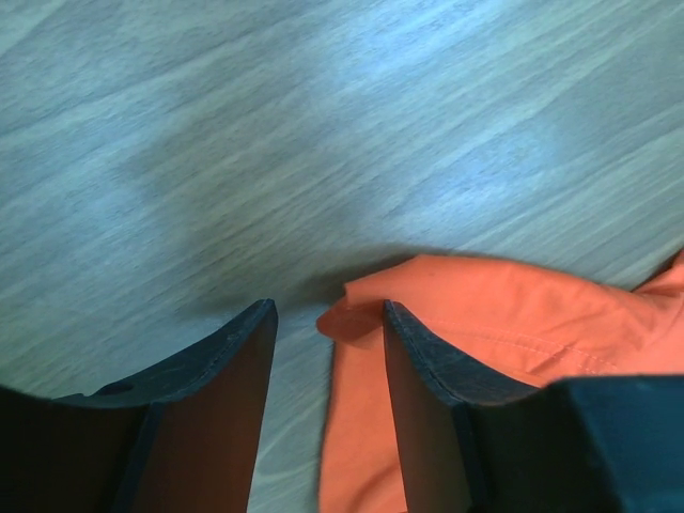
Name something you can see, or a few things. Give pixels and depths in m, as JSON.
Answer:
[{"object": "orange t-shirt", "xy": [492, 315], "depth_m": 0.186}]

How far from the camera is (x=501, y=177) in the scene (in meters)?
0.17

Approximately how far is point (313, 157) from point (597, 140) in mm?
126

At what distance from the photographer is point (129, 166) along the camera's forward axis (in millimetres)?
134

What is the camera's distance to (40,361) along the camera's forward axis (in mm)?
146

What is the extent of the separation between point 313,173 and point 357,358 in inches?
3.16

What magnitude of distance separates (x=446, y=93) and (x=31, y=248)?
0.501 ft

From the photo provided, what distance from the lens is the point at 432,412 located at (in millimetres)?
71

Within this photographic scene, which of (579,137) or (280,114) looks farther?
(579,137)

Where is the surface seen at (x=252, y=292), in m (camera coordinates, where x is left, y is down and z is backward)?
(0.035, 0.011, -0.159)

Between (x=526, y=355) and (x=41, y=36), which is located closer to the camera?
(x=41, y=36)

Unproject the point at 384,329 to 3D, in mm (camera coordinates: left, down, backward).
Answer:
(-15, 25, -155)

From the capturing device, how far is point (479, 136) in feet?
0.54

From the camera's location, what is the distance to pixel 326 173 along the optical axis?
0.500 feet

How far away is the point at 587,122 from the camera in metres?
0.18

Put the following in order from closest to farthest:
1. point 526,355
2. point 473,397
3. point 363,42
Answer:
point 473,397 → point 363,42 → point 526,355

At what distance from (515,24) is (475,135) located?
1.64 inches

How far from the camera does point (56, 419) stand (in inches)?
1.66
